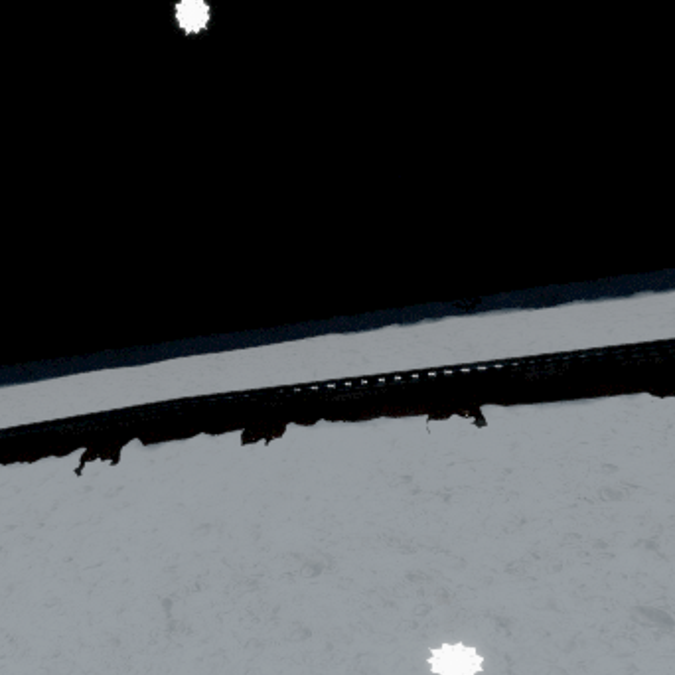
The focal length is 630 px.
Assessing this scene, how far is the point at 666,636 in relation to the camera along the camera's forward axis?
177 cm

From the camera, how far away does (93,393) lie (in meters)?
3.95

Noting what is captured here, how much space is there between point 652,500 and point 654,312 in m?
1.68

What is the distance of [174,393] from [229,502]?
1.25 metres

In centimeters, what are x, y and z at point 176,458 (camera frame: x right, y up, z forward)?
(-80, -60, 298)

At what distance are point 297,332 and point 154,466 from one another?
83.0 inches

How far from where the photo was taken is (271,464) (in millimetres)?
2757

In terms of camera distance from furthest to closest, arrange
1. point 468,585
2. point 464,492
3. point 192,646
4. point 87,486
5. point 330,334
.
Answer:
point 330,334
point 87,486
point 464,492
point 468,585
point 192,646

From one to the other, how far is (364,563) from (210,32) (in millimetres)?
4168

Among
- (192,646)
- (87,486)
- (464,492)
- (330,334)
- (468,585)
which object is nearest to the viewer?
(192,646)

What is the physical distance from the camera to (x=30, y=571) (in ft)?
7.61

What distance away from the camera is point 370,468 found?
2.66 metres

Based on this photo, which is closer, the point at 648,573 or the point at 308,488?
the point at 648,573

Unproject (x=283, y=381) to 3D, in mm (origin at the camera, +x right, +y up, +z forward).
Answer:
(-327, -261, 3521)

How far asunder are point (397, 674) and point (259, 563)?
26.0 inches

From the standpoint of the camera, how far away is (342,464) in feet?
8.93

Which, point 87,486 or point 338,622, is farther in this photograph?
point 87,486

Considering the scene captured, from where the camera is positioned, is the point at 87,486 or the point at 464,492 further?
the point at 87,486

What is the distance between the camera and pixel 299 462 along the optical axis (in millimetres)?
2775

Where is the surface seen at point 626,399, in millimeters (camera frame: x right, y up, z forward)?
(1177, -274, 2875)

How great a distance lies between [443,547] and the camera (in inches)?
86.0

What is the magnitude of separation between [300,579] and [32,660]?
91 centimetres

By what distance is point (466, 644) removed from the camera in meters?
1.80
